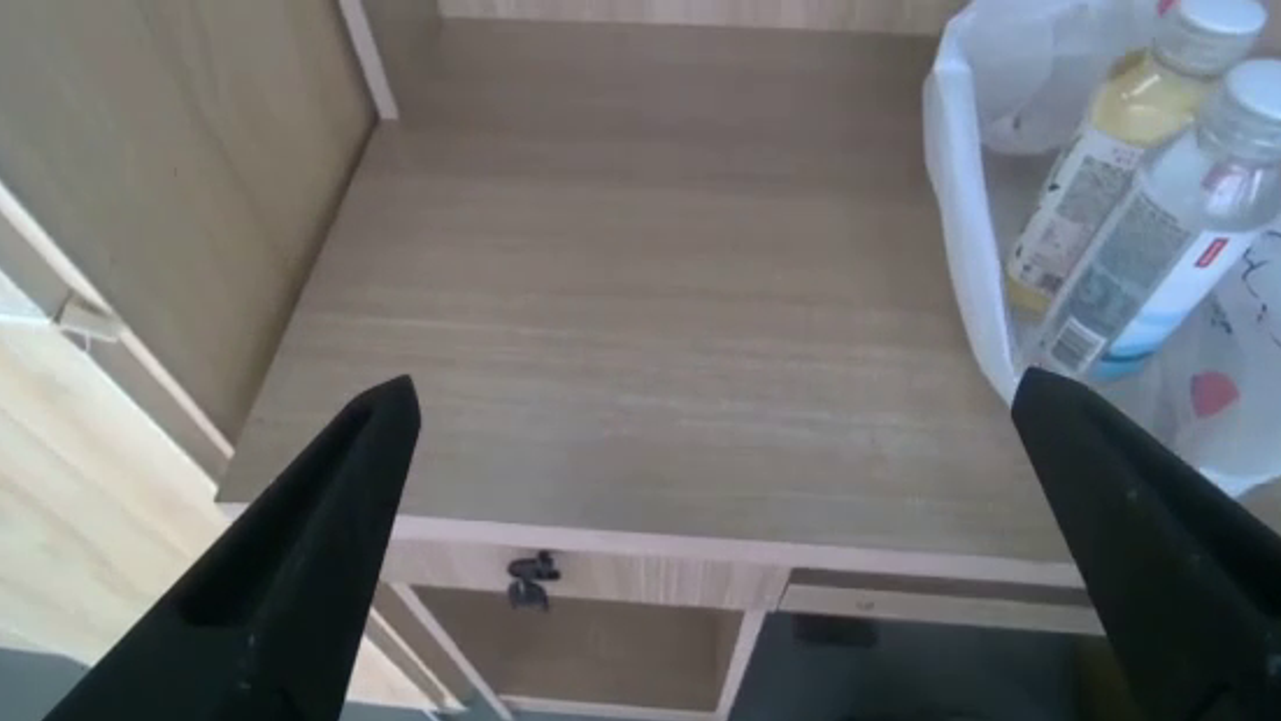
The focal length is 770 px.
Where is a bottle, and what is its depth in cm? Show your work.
Pixel: (1207, 194)
Opposite edges: (1135, 179), (1232, 266)
Size in pixels = √((1232 − 1135)² + (266 − 179)²) = 130 px
True size ≈ 5.6 cm
Depth = focal length × true size ÷ size in pixels = 770 × 5.6 ÷ 130 = 33.2 cm
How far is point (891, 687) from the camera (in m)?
1.092
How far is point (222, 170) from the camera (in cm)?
43.3
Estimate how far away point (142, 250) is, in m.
0.379
